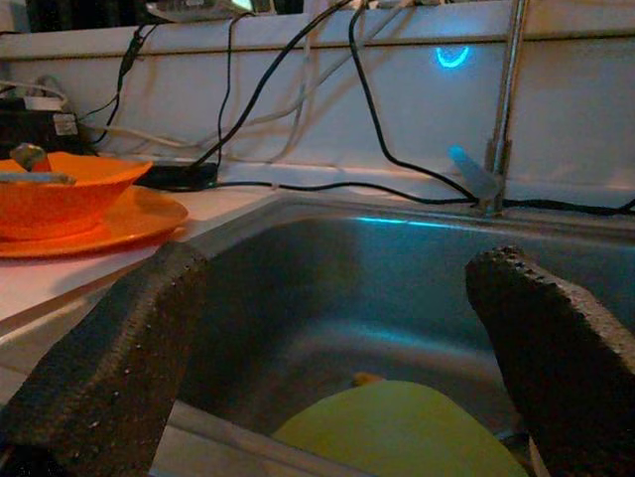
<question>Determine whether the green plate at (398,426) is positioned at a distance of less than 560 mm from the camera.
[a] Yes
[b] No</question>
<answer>a</answer>
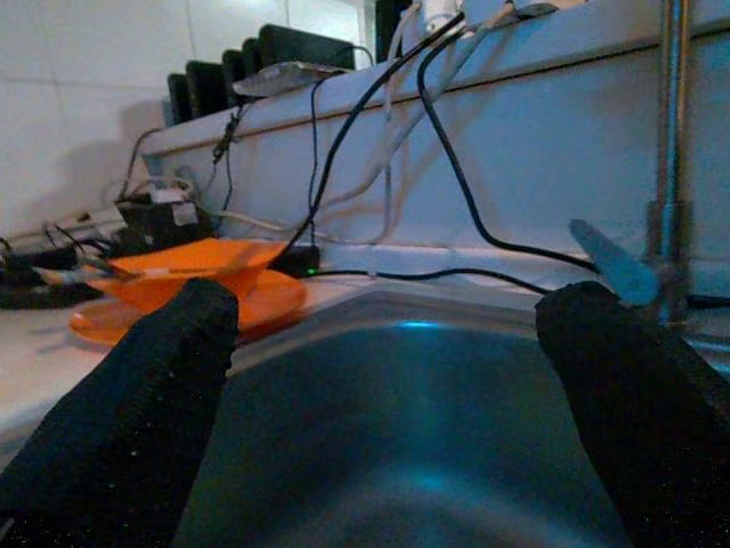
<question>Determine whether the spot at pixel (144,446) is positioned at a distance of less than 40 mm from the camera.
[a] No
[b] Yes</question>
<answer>a</answer>
